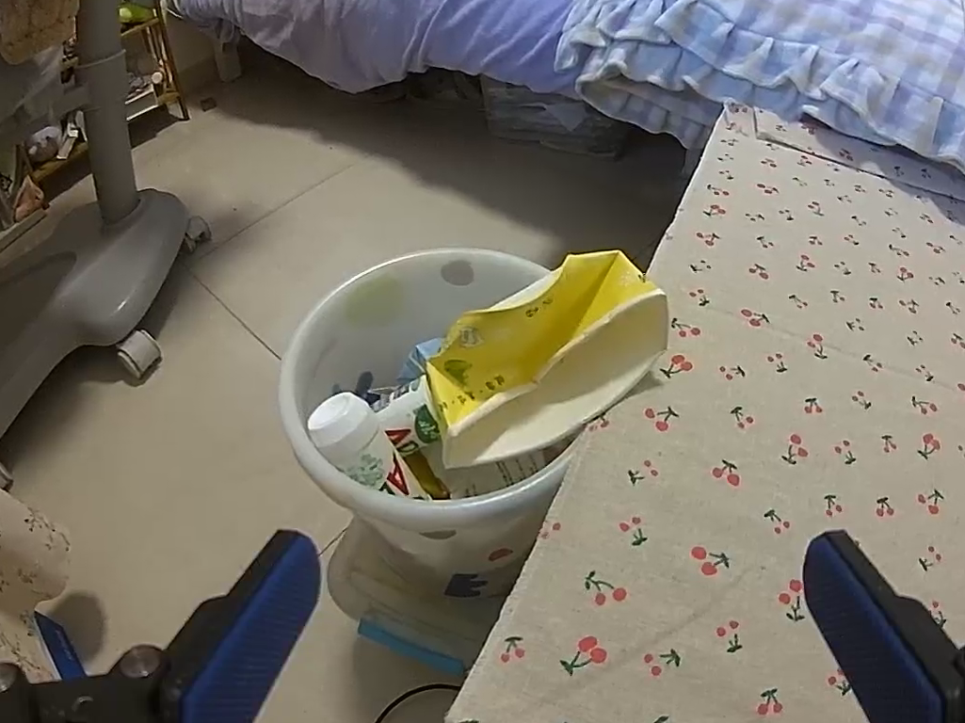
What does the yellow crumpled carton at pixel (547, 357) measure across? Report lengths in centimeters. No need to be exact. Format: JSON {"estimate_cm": 7}
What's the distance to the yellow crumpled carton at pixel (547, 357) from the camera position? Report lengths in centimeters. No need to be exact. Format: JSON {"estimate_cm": 29}
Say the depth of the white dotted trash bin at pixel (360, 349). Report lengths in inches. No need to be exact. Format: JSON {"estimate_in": 15}
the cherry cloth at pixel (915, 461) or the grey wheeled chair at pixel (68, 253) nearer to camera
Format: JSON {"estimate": "cherry cloth"}
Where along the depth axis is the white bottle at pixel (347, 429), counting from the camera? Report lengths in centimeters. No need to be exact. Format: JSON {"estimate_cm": 28}
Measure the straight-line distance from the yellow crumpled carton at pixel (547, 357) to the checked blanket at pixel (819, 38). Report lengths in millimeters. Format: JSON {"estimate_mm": 443}
